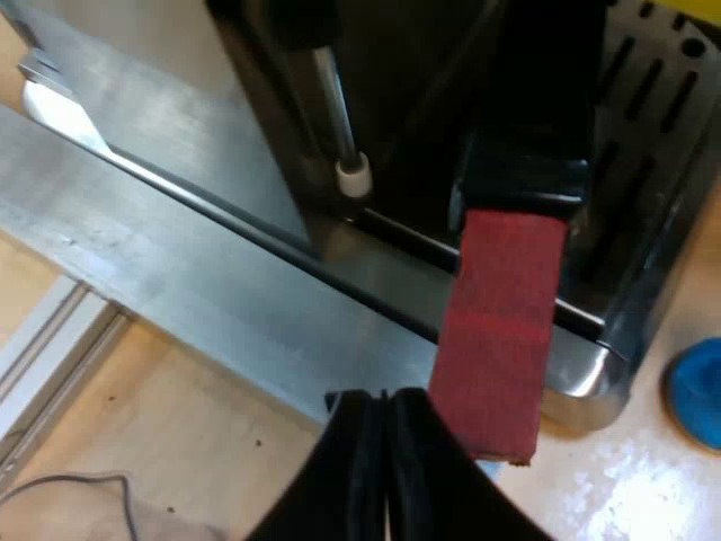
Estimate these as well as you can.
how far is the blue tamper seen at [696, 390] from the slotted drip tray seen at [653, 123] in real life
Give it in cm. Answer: roughly 11.4 centimetres
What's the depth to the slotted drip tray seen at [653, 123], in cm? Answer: I'd say 29.2 centimetres.
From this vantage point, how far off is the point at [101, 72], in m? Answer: It's roughly 0.245 metres from the lens.
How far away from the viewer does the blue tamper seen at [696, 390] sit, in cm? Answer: About 28.7 centimetres from the camera.
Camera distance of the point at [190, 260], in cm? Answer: 29.1 centimetres, roughly.
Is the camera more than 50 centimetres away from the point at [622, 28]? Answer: No.
